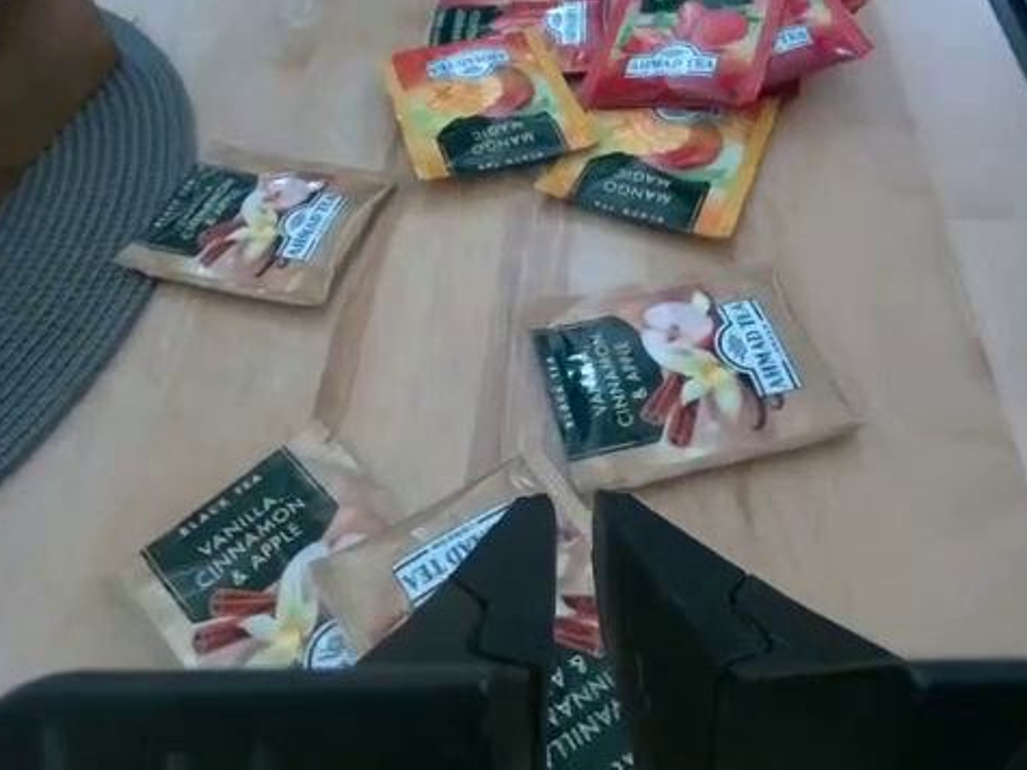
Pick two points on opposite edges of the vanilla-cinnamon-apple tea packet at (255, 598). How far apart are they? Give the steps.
Real size ≈ 5.8 cm
Endpoints: (179, 656), (390, 498)
Size in pixels = √((390 − 179)² + (656 − 498)²) = 264 px
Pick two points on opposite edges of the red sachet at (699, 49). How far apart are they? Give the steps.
Real size ≈ 6.1 cm
Endpoints: (597, 49), (770, 49)
Size in pixels = 770 − 597 = 173 px
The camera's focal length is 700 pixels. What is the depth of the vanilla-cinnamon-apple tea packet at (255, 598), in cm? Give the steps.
Distance from the camera = focal length × real size / size in pixels = 700 × 5.8 / 264 = 15.4 cm
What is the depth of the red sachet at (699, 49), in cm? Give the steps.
Distance from the camera = focal length × real size / size in pixels = 700 × 6.1 / 173 = 24.7 cm
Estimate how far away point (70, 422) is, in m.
0.198
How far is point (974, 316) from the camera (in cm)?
19.6
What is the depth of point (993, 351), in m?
0.190
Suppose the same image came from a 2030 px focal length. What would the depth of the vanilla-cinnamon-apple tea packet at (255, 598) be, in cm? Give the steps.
Distance from the camera = focal length × real size / size in pixels = 2030 × 5.8 / 264 = 44.6 cm
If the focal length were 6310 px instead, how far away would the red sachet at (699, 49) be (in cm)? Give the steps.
Distance from the camera = focal length × real size / size in pixels = 6310 × 6.1 / 173 = 222.5 cm
